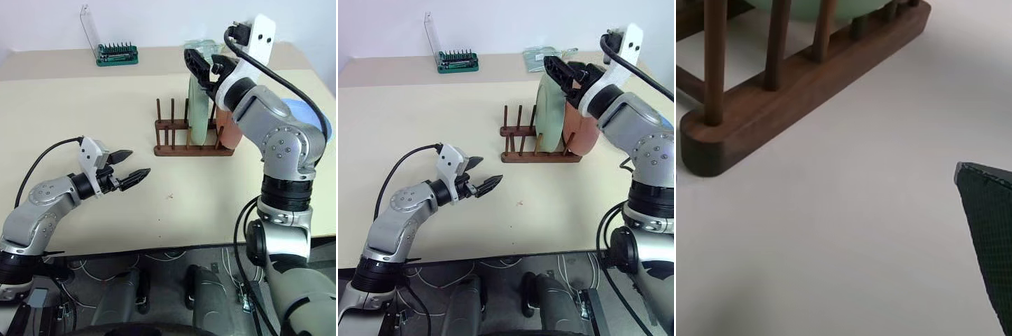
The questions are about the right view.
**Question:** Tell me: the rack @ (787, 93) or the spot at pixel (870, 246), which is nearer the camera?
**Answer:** The spot at pixel (870, 246) is the nearer one.

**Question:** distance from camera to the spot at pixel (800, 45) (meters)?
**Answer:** Close to 0.271 meters.

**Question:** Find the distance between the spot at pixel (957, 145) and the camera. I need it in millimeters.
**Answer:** That's 229 millimeters.

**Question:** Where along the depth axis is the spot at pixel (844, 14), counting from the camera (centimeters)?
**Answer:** 22.1 centimeters or so.

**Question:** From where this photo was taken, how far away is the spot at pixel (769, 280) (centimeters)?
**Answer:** 14.9 centimeters or so.

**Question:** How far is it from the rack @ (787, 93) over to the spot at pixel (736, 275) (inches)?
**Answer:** Roughly 3.5 inches in a straight line.

